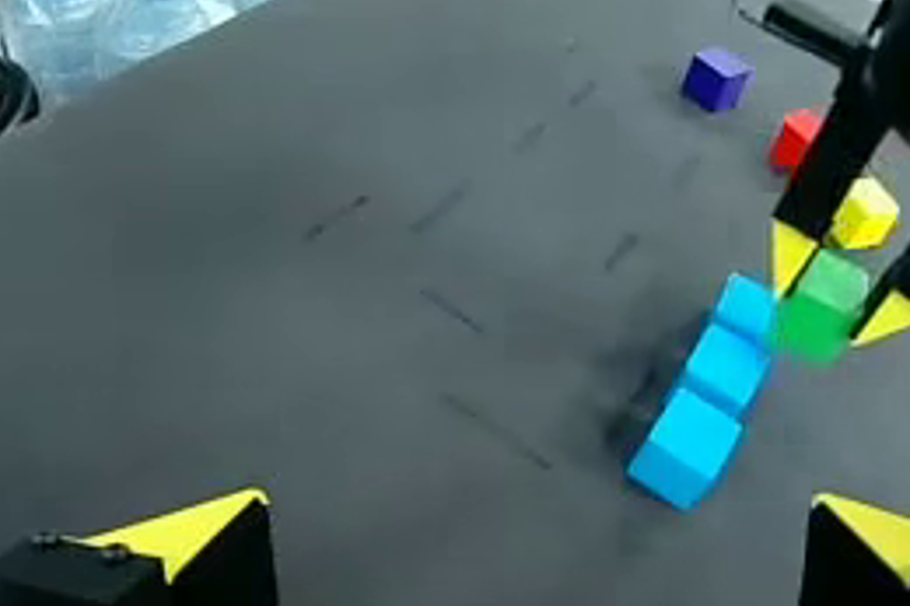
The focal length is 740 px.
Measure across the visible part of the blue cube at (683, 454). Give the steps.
Actual size ~ 4.1 cm
Edge pixels: (658, 496), (713, 407)
Size in pixels = sqrt((713 - 658)**2 + (496 - 407)**2) = 105 px
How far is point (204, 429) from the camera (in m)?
0.256
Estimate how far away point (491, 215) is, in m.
0.370
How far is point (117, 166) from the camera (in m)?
0.336
